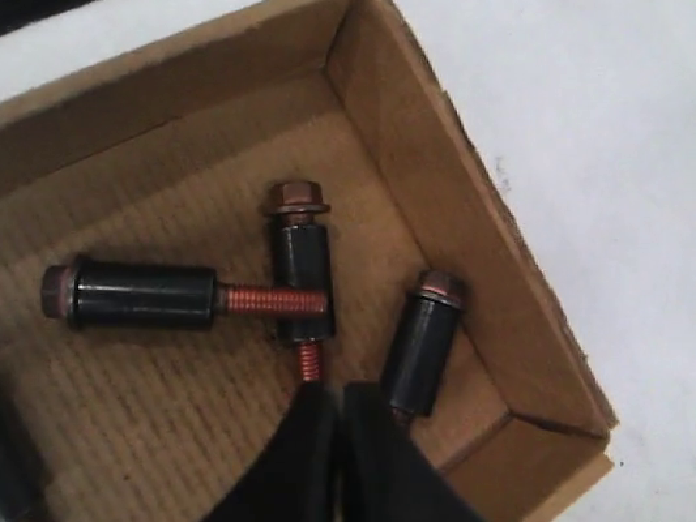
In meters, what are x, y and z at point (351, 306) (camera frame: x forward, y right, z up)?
(0.207, 0.001, -0.014)

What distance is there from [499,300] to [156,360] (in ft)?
0.339

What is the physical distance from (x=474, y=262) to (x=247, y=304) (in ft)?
0.232

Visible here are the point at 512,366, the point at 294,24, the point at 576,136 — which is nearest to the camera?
the point at 294,24

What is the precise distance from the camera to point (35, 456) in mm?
172

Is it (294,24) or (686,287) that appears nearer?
(294,24)

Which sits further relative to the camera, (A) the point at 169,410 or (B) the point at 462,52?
(B) the point at 462,52

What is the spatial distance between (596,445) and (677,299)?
9.2 cm

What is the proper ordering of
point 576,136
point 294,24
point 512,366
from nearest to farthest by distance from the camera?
point 294,24 < point 512,366 < point 576,136

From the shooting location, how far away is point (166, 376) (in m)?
0.186

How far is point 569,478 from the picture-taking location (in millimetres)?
182

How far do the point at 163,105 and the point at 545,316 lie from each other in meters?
0.123

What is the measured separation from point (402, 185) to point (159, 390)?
0.318 feet

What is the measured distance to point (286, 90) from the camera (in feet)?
0.672

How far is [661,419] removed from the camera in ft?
0.798

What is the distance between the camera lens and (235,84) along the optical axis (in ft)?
0.621

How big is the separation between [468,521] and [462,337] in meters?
0.146

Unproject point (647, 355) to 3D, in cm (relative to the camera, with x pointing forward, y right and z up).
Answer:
(24.4, 11.0, -3.5)

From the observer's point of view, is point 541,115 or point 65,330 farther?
point 541,115

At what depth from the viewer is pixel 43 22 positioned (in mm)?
183

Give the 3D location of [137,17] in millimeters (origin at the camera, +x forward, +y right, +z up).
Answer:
(192, -63, 74)

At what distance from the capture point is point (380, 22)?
0.593 ft

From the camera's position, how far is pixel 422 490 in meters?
0.080
